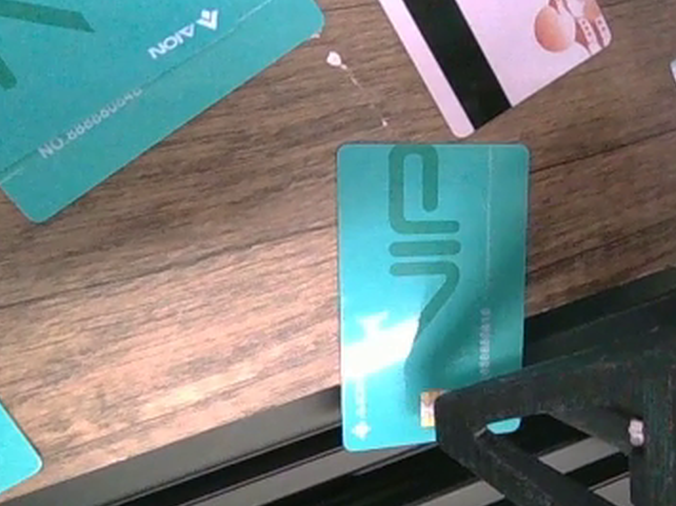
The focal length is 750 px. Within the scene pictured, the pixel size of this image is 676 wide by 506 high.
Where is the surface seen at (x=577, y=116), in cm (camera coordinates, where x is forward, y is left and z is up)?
(20.7, -6.8, 3.9)

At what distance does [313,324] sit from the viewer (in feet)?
0.671

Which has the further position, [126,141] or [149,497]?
[149,497]

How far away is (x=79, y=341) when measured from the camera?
19.5 centimetres

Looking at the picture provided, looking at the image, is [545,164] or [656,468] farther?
[545,164]

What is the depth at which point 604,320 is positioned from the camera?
8.41 inches

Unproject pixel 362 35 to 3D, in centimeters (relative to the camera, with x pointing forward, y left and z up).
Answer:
(19.4, -0.7, 5.5)

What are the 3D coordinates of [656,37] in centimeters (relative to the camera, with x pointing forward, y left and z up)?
(20.7, -9.1, 6.3)

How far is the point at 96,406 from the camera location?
198mm

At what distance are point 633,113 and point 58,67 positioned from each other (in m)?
0.151

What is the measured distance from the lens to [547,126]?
20.6cm

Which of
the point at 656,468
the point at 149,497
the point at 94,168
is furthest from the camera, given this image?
the point at 149,497

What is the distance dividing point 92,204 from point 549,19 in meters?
0.128

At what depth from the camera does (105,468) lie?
20.7cm

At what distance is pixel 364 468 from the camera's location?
22.1cm

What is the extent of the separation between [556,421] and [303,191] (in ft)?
0.346

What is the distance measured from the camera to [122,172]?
190 millimetres

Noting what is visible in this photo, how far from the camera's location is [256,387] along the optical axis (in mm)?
204

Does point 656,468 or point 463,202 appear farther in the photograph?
point 463,202

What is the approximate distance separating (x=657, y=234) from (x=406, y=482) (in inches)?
4.23

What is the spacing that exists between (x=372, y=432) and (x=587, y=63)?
4.77 inches

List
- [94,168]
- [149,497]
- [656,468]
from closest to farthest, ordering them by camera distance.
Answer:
[656,468]
[94,168]
[149,497]

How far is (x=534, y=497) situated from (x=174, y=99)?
0.424ft
